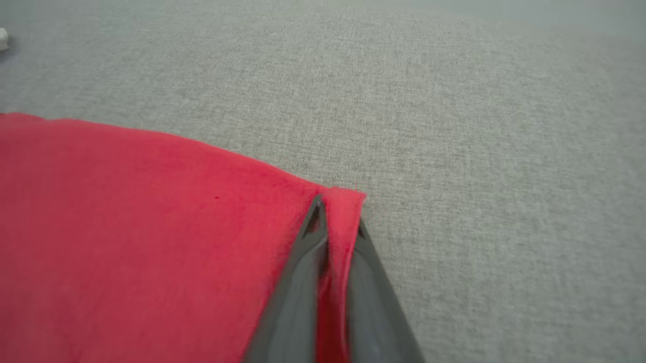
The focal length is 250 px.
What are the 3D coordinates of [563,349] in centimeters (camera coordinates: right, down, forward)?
(7.7, 5.4, 7.6)

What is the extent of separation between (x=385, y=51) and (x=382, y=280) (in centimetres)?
13.8

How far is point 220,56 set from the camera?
14.6 centimetres

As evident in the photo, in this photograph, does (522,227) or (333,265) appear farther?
(522,227)

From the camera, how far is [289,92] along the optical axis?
0.428 ft

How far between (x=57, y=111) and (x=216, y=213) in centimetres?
11.6

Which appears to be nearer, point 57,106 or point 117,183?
point 117,183

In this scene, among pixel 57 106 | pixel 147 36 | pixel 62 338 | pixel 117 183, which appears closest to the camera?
pixel 62 338

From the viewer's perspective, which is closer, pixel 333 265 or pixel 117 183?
pixel 333 265

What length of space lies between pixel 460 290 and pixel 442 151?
5.8cm

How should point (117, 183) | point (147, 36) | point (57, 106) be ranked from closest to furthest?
point (117, 183)
point (57, 106)
point (147, 36)

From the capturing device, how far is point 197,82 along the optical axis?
5.28 inches

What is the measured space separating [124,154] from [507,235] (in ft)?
0.509

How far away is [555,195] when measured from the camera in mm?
103

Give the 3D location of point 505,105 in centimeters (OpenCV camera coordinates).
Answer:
(9.5, -3.9, 12.9)

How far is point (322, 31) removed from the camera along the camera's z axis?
163 millimetres

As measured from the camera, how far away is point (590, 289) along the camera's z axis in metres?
0.084

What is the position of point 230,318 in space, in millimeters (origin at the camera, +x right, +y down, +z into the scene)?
(-28, 42, 74)

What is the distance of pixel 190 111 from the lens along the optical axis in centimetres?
12.3

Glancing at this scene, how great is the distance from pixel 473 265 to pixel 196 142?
4.66 inches

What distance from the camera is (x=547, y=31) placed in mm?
173

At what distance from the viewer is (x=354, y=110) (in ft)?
0.407

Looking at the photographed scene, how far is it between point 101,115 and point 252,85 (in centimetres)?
7.7
